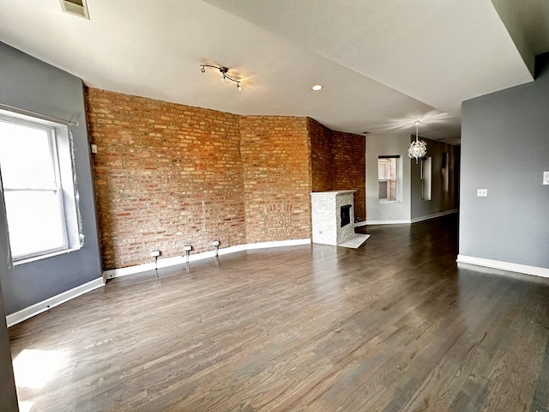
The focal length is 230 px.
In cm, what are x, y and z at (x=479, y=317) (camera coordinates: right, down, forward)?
(197, 107, 221)

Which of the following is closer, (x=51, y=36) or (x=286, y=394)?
(x=286, y=394)

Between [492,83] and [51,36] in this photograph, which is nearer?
[51,36]

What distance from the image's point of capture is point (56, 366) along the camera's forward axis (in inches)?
71.0

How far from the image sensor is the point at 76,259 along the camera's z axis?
3.16m

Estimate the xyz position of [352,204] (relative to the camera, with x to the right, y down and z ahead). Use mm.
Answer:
(2044, -34, 6074)

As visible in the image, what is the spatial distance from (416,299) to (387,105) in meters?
3.65

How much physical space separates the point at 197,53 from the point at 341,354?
334cm

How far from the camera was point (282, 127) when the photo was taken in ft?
17.2

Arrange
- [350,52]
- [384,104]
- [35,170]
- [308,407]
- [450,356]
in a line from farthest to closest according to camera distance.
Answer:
[384,104], [35,170], [350,52], [450,356], [308,407]

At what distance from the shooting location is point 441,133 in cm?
733

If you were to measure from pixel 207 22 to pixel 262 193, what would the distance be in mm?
3426

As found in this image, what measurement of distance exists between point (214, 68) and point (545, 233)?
16.0 feet

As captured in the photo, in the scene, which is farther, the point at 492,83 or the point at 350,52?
the point at 492,83

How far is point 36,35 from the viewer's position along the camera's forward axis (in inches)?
91.7

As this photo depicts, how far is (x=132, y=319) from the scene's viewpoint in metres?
2.44

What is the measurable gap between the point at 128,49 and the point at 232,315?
123 inches

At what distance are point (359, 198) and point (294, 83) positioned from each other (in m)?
5.15

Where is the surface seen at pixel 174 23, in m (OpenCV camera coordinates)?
(-0.94, -1.71, 2.17)

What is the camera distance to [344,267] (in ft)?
12.3

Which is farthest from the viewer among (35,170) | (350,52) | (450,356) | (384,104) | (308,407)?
(384,104)

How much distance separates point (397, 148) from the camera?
7.62m

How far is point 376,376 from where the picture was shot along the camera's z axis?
156 centimetres
